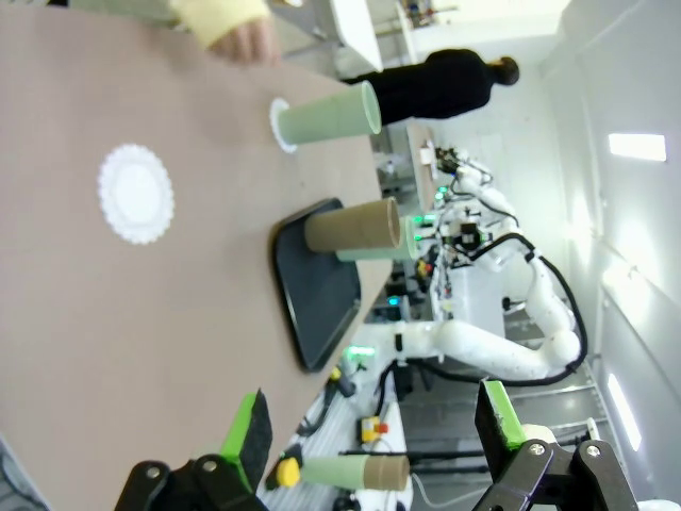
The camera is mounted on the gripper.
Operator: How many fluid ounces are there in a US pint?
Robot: There are 16 fluid ounces in a US pint.
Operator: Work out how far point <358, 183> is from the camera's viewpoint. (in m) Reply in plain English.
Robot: I'd say 1.04 meters.
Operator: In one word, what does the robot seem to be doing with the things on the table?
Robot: Sorting
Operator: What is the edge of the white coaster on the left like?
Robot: Scalloped and lacy
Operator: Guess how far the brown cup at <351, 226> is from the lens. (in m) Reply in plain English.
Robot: About 0.64 meters from the camera.
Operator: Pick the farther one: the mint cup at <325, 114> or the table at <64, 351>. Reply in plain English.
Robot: It's the mint cup.
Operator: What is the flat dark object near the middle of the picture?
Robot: A black tray
